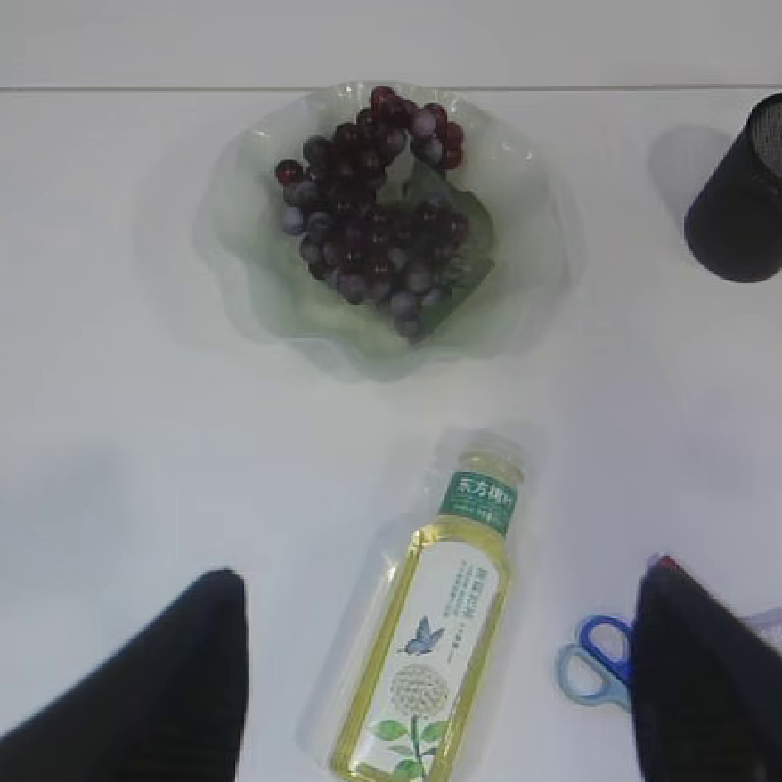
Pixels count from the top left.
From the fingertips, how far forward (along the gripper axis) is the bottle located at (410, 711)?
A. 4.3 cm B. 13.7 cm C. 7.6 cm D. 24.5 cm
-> D. 24.5 cm
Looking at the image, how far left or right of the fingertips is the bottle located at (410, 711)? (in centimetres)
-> 1.1 cm to the left
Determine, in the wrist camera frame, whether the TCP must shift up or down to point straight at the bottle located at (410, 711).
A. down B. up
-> A. down
